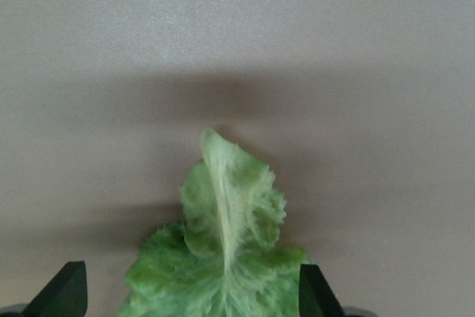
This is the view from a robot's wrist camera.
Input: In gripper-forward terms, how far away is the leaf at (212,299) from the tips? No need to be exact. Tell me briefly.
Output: Looking down the gripper's axis, the fingertips are behind the leaf at (212,299) by 5 cm.
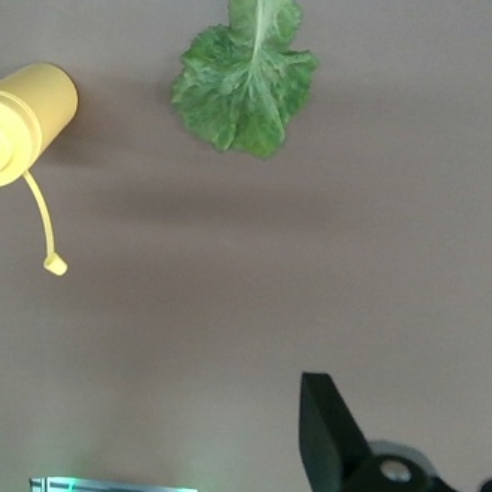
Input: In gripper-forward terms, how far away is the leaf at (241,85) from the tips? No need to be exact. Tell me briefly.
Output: Looking down the gripper's axis, the fingertips are behind the leaf at (241,85) by 35 cm.
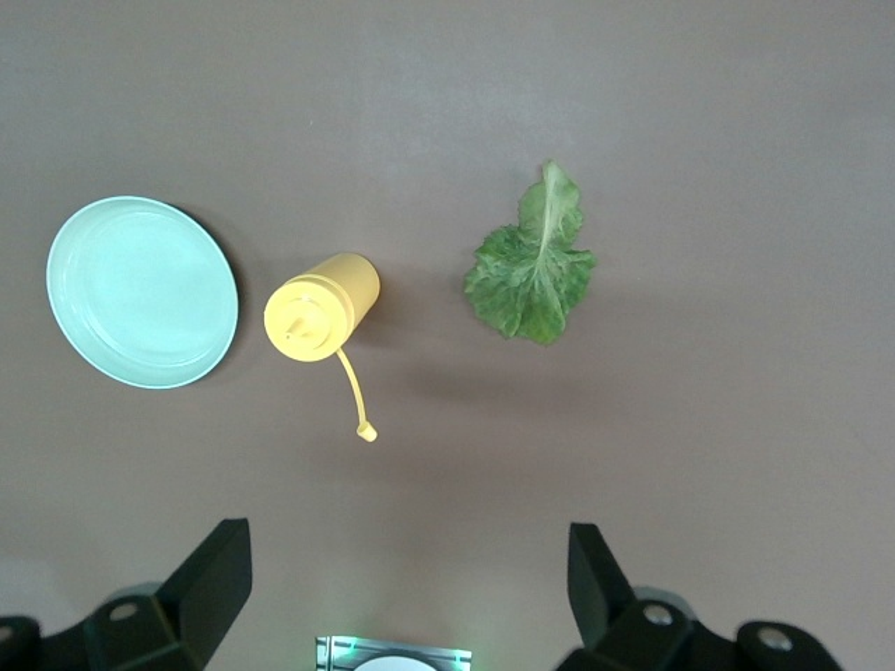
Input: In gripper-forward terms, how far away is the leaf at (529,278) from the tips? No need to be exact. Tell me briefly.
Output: Looking down the gripper's axis, the fingertips are behind the leaf at (529,278) by 38 cm.
